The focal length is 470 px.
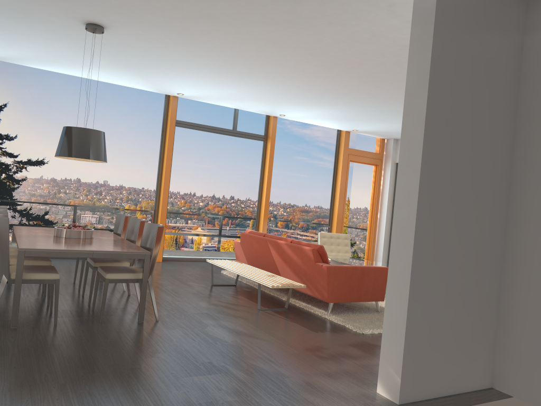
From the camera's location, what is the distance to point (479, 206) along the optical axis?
11.9ft

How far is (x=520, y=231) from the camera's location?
12.1 ft

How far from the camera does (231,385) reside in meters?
3.34

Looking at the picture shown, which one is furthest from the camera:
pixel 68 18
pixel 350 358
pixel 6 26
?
pixel 6 26

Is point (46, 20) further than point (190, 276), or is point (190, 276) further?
point (190, 276)

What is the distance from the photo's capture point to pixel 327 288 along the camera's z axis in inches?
221

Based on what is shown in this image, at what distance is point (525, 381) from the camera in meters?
3.56

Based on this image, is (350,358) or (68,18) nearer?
(350,358)

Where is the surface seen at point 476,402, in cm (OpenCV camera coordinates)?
(161, 159, 366)

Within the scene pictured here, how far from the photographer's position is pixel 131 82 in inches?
318

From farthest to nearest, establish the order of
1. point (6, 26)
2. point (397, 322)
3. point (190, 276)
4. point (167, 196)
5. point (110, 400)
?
point (167, 196)
point (190, 276)
point (6, 26)
point (397, 322)
point (110, 400)

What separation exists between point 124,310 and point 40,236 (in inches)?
48.8

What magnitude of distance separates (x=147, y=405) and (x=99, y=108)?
662cm

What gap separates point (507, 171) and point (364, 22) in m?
1.95

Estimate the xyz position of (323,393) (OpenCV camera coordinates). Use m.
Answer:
(0.38, 1.39, 3.35)

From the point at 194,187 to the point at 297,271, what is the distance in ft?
12.7

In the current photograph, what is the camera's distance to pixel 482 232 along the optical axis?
3.65 meters

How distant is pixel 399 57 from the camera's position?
18.0 feet

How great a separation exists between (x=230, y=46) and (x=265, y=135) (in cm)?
445

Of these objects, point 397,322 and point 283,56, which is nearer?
point 397,322

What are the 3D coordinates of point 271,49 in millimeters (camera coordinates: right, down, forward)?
(16, -1790, 5632)

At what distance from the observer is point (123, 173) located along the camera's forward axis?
8.64m

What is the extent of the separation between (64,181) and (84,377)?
5.65 metres
